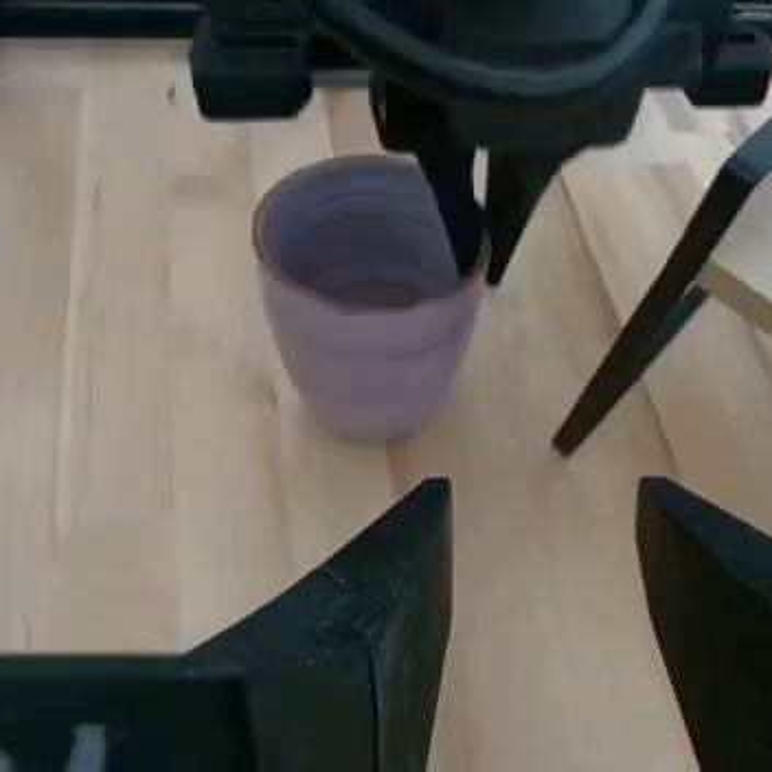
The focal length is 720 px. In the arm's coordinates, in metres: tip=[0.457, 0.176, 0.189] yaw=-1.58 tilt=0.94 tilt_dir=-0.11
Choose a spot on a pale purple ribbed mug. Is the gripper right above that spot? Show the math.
Pale purple ribbed mug: pixel (371, 367)
Where the gripper would land: (444, 707)
Gap right in the image: about -0.038 m
Gap up in the image: about 0.110 m
Image right, in the arm's axes = (cos(yaw), sin(yaw)) = (cos(-1.58), sin(-1.58)) = (-0.009, -1.000)
Image up, in the arm's axes = (-sin(yaw), cos(yaw)) = (1.000, -0.009)
Move = gap right * image right + gap up * image up = -0.038 * (-0.009, -1.000) + 0.110 * (1.000, -0.009) = (0.110, 0.037) m
New position = tip + move = (0.457, 0.176) + (0.110, 0.037) = (0.567, 0.213) m
Length of the move = sqrt(0.110^2 + 0.037^2) = 0.116 m
Lined up (within 0.02 m)? 0.116 >= 0.02, so no
